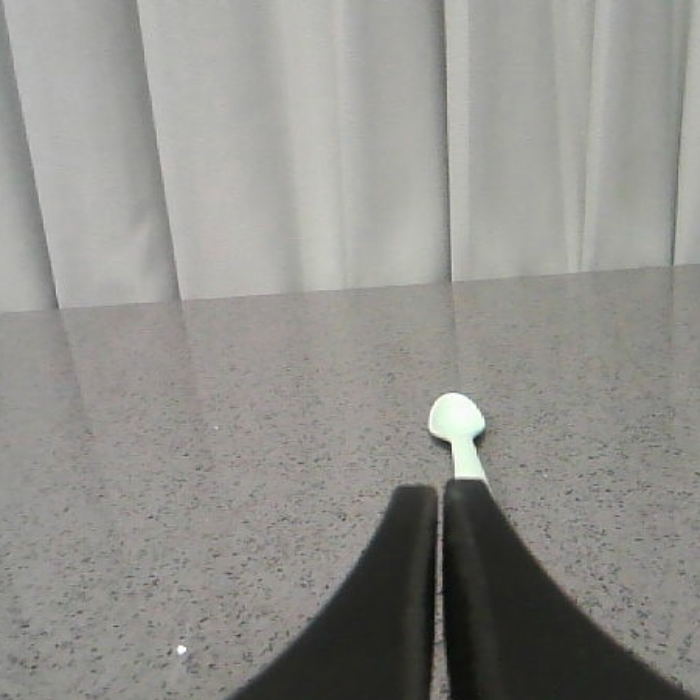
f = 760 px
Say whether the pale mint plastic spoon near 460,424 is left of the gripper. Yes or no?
No

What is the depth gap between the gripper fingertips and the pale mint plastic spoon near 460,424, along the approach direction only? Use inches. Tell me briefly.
11.4 in forward.

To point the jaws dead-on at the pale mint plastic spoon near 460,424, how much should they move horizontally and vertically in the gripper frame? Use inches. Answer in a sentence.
The gripper should go 0.7 in right and 5.2 in down.

